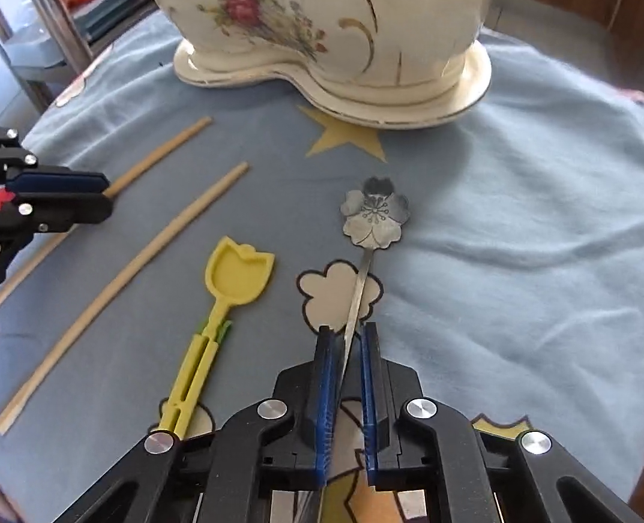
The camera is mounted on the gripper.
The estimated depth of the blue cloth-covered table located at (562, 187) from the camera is 13.9 centimetres.
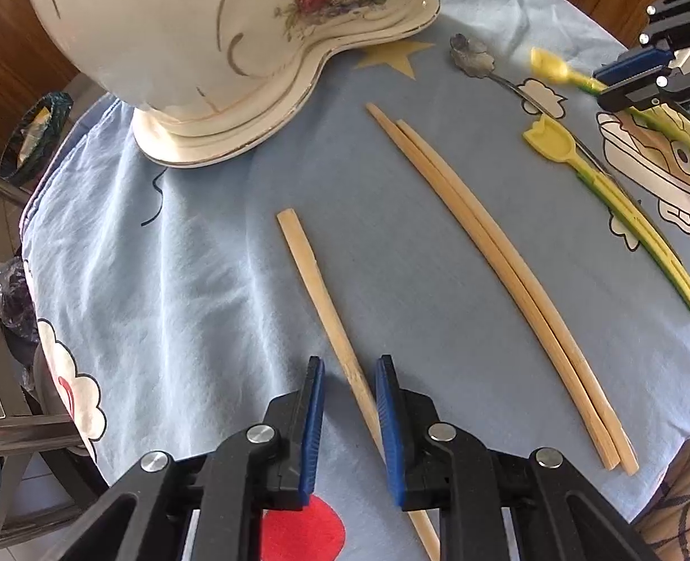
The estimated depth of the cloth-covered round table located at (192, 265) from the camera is 13.3 centimetres.
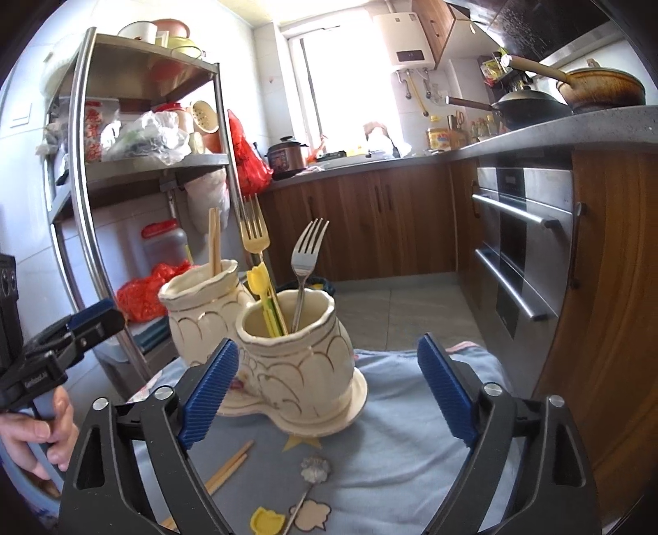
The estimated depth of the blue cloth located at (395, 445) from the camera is 17.2 centimetres.
